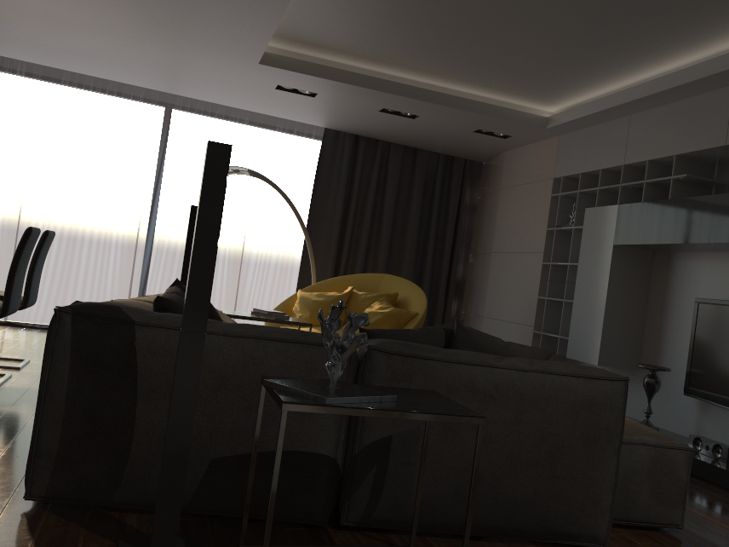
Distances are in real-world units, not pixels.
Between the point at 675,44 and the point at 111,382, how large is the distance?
3961 millimetres

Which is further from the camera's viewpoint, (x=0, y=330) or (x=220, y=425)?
(x=0, y=330)

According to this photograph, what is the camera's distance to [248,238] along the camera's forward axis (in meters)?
8.46

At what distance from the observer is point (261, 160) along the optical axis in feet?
27.8

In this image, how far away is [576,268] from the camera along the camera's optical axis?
21.0 feet

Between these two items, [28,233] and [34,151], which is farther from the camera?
[34,151]

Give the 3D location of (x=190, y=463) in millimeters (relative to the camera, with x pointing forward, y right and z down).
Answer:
(2635, -594, 653)

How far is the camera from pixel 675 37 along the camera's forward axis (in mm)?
4538

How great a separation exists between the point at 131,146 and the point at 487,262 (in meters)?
3.94

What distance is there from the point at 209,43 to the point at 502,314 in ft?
12.5

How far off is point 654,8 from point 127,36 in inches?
151

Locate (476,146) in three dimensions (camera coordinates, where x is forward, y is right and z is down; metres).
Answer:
(7.94, 1.20, -1.36)

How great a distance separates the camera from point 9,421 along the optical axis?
12.6 feet

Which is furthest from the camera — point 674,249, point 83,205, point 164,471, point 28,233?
point 83,205

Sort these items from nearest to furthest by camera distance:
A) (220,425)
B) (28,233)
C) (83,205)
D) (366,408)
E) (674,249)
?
(366,408) < (220,425) < (28,233) < (674,249) < (83,205)

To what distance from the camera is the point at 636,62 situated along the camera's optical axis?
511 centimetres

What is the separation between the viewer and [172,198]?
817 cm

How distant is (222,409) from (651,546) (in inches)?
70.6

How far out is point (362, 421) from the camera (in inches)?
108

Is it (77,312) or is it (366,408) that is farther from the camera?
(77,312)

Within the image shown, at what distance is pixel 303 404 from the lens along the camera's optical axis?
2049 mm

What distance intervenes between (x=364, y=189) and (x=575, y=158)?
2790mm

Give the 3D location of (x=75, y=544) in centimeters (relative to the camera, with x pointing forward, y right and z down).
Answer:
(236, -87, 82)
